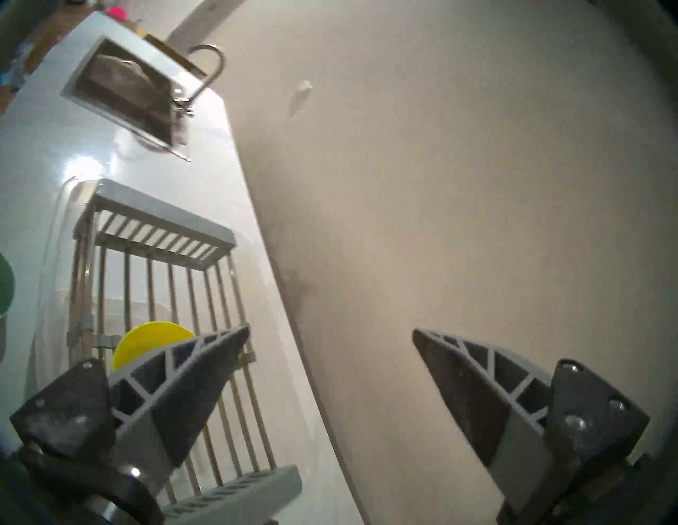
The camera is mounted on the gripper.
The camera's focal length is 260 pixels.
Q1. I'm checking: the yellow bowl at pixel 146,341 further than 10 cm from the camera? True or false?
A1. true

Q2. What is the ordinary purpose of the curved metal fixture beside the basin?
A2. It is a faucet, which is normally used to supply water to the sink.

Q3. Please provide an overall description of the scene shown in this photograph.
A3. The photograph looks down on a pale countertop that runs along a plain beige surface. A metal-barred rack with grey ends stands on the counter with a rounded yellow object in it, and a sink with a curved faucet lies farther along. The two dark, pointed fingers of a gripper extend into the foreground.

Q4. Is pixel 312,77 less than 100 cm away from where the picture was taken? True or false?
A4. false

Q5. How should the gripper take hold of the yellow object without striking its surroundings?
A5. Grip its exposed rim gently, avoiding the metal bars.

Q6. Does the camera see pixel 221,374 from a shorter distance than pixel 389,46? True or false?
A6. true

